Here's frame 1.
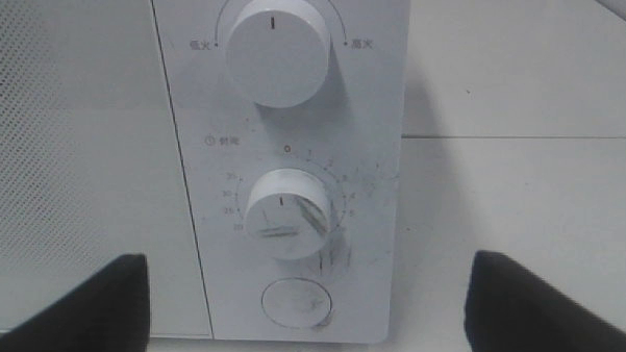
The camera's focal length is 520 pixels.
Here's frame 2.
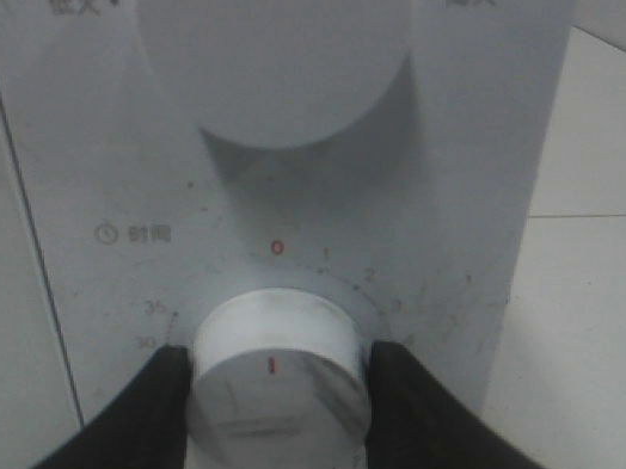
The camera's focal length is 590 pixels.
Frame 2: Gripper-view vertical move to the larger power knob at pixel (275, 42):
up
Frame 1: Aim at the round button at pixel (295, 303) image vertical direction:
down
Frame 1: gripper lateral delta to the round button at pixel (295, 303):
left 4 mm
